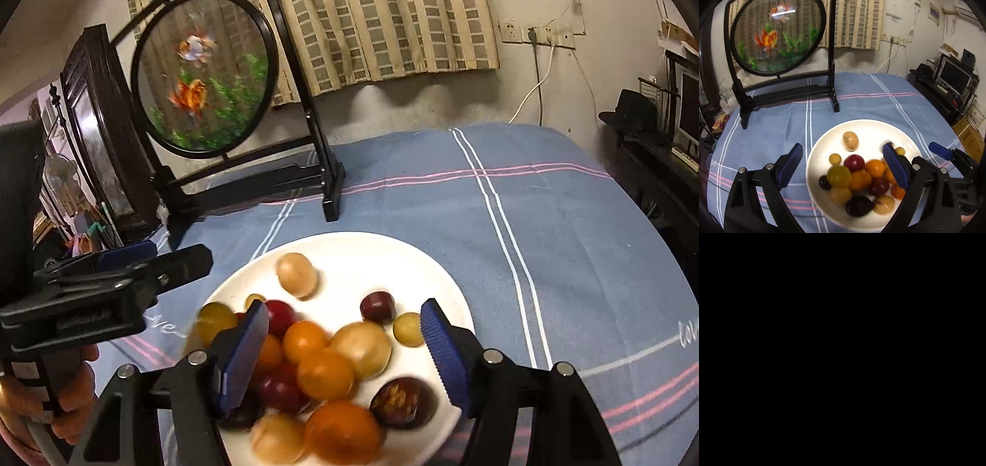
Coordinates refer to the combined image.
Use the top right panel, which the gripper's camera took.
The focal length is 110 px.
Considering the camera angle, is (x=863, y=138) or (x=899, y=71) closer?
(x=863, y=138)

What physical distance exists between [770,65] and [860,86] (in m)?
0.34

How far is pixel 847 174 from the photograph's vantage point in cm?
14.7

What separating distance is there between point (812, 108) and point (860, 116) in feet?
0.53

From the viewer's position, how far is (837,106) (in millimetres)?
345

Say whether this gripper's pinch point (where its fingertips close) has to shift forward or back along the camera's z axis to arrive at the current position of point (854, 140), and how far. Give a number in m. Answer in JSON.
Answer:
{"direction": "forward", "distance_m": 0.090}

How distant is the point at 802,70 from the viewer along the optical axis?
899 millimetres

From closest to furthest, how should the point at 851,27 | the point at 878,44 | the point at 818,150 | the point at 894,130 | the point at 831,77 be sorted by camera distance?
1. the point at 818,150
2. the point at 894,130
3. the point at 831,77
4. the point at 851,27
5. the point at 878,44

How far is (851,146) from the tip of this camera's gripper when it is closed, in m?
0.10

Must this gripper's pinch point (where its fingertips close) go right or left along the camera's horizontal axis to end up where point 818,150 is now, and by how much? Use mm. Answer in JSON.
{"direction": "left", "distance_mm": 49}

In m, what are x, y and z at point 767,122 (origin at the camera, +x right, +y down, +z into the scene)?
(-0.235, 0.027, 0.286)

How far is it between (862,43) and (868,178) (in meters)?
0.86

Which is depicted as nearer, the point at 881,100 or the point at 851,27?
the point at 881,100

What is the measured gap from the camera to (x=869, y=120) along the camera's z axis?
0.27 meters

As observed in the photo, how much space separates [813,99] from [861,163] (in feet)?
0.94

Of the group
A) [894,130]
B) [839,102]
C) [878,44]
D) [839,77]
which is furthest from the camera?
[878,44]

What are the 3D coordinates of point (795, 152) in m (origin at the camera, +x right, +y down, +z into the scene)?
(-0.046, 0.038, 0.097)

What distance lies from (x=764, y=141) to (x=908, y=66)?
1429 millimetres

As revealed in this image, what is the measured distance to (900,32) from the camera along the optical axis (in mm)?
774

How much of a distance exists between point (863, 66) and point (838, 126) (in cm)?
90.5

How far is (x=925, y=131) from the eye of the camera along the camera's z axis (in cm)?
28.0

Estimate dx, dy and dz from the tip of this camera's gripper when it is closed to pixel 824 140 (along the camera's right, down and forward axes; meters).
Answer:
(-0.038, 0.024, 0.099)

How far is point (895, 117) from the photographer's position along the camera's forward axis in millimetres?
323

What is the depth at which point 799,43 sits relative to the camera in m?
0.24

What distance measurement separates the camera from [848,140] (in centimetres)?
21.9

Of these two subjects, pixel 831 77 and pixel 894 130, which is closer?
pixel 894 130

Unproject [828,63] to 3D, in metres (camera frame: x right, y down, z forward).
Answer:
(-0.042, -0.154, 0.313)
